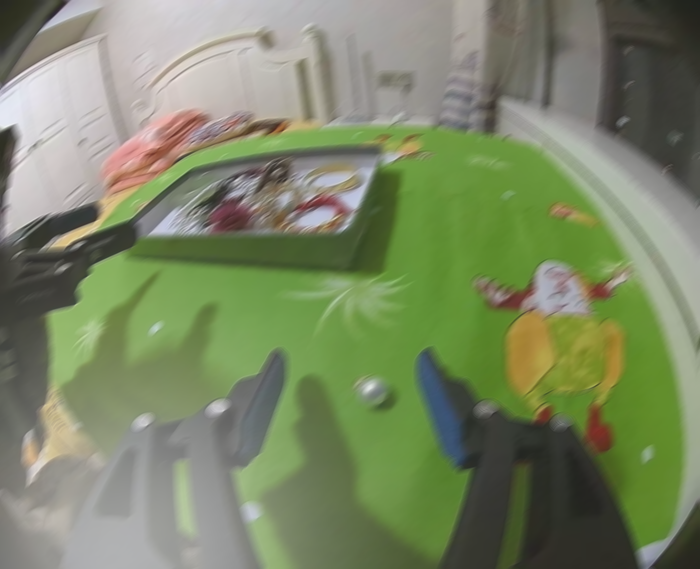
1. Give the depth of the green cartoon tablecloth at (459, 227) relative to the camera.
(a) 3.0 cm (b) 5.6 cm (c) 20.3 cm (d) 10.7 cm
c
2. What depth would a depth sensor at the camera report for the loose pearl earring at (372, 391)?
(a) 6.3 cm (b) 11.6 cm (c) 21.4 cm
b
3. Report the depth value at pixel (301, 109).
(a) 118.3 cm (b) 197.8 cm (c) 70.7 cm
a
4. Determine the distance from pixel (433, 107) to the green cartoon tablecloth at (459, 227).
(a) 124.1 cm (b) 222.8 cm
a
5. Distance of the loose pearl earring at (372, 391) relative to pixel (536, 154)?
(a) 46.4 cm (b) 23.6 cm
a
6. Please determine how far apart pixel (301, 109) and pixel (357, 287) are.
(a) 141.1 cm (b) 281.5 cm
a
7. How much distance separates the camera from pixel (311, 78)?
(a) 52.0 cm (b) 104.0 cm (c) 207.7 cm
b
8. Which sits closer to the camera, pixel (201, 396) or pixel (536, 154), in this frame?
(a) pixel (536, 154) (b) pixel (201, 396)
b
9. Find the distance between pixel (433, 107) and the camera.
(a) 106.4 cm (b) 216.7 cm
a
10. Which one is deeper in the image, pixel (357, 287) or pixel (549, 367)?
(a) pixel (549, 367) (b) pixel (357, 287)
b
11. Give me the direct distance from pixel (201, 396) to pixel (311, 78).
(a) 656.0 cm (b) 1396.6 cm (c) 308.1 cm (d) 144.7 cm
d
